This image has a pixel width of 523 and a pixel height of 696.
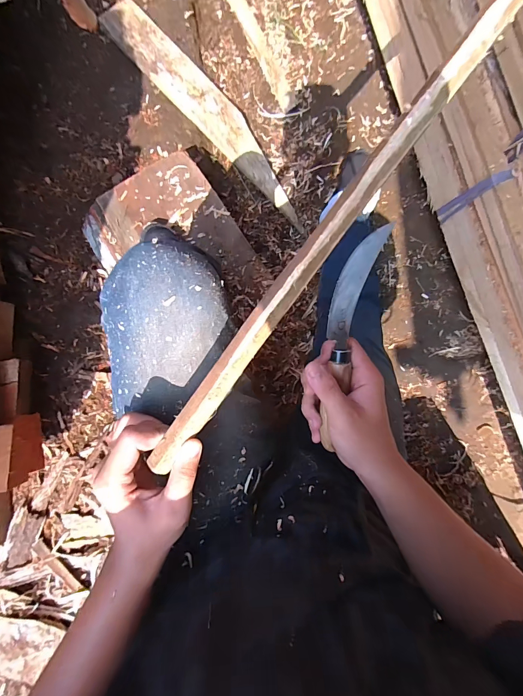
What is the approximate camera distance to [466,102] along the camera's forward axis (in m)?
0.639

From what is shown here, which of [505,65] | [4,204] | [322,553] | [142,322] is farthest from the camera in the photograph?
[4,204]

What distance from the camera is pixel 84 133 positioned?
0.878 m

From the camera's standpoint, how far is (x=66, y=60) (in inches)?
34.26

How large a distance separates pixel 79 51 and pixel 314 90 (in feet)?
2.100

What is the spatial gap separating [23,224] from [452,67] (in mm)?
932

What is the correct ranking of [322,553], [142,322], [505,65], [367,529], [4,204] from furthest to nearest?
[4,204] → [505,65] → [367,529] → [322,553] → [142,322]

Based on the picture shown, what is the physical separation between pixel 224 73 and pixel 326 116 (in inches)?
12.97

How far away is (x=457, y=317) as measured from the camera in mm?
842

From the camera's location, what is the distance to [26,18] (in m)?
0.863

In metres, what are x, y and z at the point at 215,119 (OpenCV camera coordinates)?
(-0.125, -0.622, 0.894)

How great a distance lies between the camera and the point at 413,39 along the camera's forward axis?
2.334 ft

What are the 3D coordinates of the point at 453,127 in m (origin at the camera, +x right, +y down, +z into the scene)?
(0.389, -0.449, 0.671)

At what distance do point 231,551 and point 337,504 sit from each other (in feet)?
0.445

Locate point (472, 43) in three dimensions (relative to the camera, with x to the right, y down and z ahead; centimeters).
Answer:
(17.3, -25.1, 27.2)

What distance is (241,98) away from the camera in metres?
0.963

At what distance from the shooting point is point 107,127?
2.898ft

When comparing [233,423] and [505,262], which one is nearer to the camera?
[233,423]

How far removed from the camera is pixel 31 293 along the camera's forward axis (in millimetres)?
809

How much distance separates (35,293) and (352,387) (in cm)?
83.4

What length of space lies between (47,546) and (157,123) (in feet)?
3.649

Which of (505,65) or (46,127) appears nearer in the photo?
(505,65)

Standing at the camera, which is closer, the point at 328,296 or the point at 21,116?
the point at 328,296
